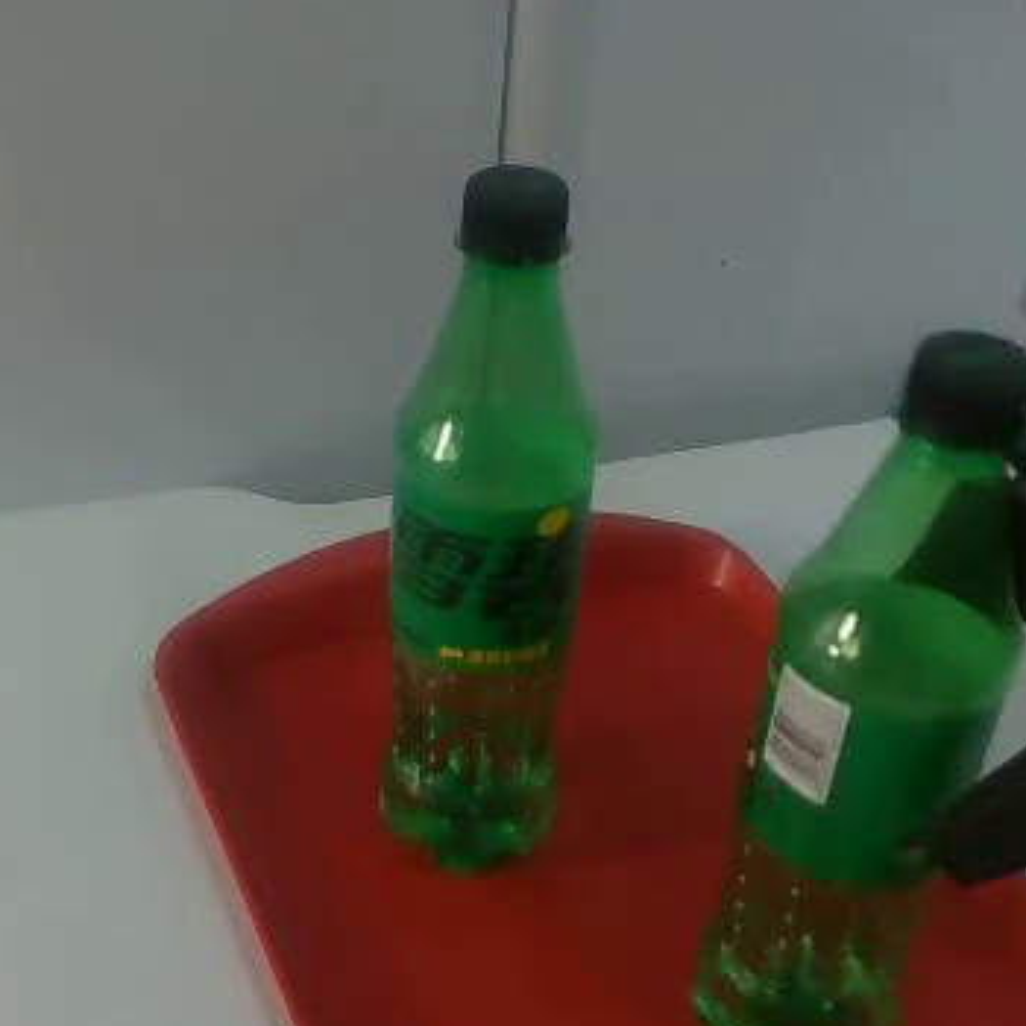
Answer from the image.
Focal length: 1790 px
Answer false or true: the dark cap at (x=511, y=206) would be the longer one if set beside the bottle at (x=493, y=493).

false

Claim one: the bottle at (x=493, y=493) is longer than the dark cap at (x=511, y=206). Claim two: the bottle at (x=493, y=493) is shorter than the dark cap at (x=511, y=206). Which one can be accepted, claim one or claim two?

claim one

